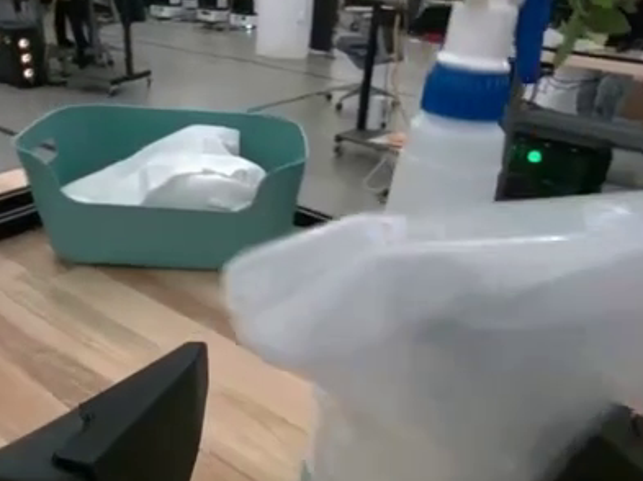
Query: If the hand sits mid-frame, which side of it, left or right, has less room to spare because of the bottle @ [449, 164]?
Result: right
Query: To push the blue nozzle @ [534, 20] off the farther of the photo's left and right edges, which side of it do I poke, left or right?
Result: right
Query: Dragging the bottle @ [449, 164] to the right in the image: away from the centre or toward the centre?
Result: away from the centre
